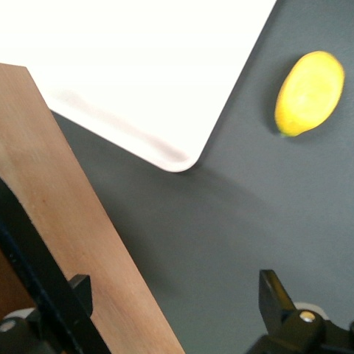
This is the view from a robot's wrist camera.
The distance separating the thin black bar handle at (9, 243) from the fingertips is 0.085 metres.
